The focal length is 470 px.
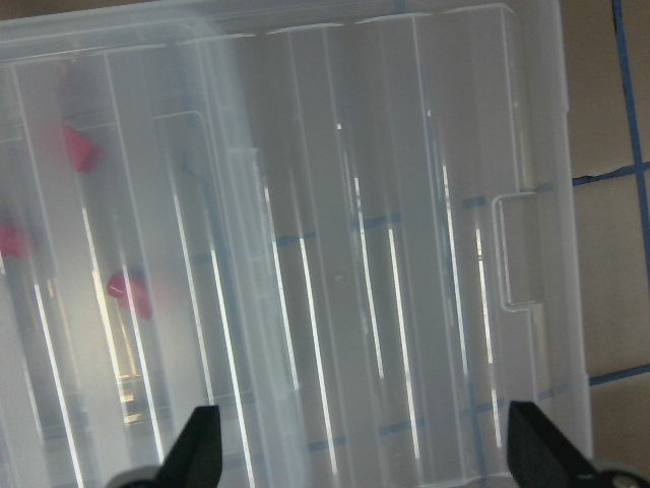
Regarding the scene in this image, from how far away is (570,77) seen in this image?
0.514 meters

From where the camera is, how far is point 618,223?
539 millimetres

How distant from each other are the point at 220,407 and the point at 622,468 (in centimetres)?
51.0

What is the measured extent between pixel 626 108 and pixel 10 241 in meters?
0.606

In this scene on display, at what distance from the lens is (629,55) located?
0.517m

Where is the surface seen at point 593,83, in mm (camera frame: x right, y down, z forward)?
(290, -174, 518)

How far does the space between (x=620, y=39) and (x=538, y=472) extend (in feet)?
1.802

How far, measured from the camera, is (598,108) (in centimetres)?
52.1

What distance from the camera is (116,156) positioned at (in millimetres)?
337

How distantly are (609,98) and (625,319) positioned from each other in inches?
10.11

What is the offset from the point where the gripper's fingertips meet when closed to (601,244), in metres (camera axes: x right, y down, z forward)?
(0.301, -0.056, 0.380)

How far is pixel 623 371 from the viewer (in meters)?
0.560

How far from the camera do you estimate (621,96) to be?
0.522 metres

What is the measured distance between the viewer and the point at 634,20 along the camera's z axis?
0.513 m

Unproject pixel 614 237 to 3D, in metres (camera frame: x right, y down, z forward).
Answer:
(0.327, -0.004, 0.540)

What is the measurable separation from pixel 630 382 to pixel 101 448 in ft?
1.881

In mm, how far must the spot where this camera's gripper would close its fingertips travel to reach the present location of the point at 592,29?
532

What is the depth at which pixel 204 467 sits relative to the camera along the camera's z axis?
0.127m

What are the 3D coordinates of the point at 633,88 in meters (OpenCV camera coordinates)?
(0.338, -0.170, 0.522)

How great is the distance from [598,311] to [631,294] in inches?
1.73
